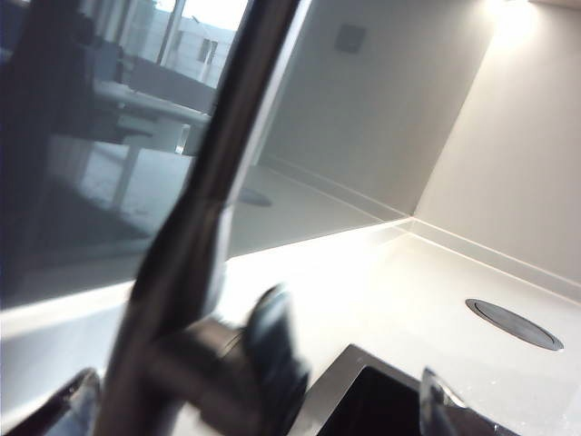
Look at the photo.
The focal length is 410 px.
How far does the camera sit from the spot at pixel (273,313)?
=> Roughly 0.118m.
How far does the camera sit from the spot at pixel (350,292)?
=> Roughly 0.610m.
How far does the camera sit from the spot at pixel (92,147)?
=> Roughly 0.222m.
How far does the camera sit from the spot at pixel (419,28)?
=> Roughly 0.660m.
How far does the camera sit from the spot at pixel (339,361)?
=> Roughly 0.388m.
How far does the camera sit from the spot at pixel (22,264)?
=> Roughly 0.209m.
